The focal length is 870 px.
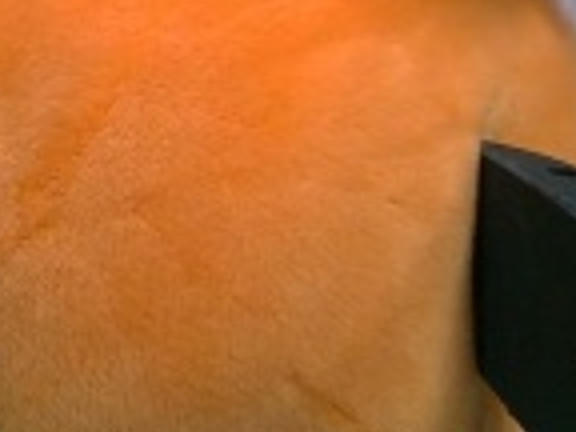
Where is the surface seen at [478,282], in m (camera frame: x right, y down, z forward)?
(0.018, 0.006, 0.095)

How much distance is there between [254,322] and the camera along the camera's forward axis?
0.081m

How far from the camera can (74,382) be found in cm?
7.8

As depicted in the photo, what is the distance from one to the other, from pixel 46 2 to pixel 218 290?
0.033m

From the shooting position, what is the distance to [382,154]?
0.087 metres

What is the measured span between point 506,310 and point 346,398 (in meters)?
0.019

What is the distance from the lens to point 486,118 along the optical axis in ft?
0.309

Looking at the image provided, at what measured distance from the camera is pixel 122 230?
3.15 inches

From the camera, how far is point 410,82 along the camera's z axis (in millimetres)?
89

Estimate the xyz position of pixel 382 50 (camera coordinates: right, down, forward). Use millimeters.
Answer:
(9, -16, 88)

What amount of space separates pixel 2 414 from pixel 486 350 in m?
0.048

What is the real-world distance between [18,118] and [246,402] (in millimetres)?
34

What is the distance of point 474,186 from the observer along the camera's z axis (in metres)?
0.093

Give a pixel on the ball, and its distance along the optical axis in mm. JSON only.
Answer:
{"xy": [182, 238], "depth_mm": 81}

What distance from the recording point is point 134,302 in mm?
79
